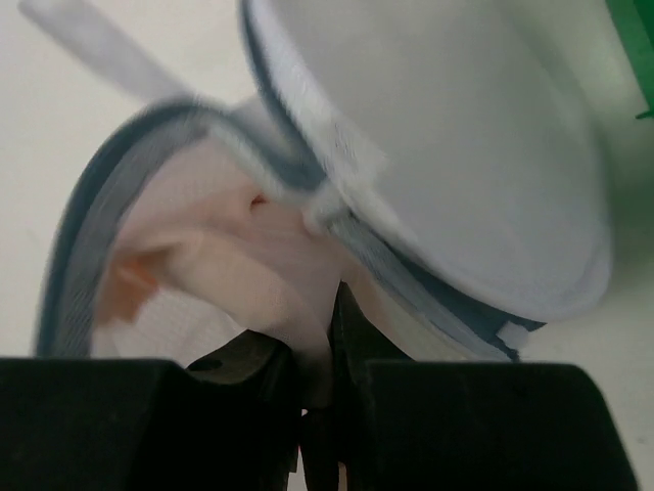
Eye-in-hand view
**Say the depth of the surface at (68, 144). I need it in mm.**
The depth is 272 millimeters.

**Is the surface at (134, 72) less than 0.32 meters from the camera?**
Yes

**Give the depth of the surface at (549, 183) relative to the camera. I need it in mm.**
I'd estimate 191 millimeters.

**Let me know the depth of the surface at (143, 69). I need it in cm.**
That's 24.9 centimeters.

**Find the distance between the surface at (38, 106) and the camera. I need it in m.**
Somewhere near 0.275 meters.

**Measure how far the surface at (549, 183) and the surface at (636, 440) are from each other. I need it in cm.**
That's roughly 13.9 centimeters.

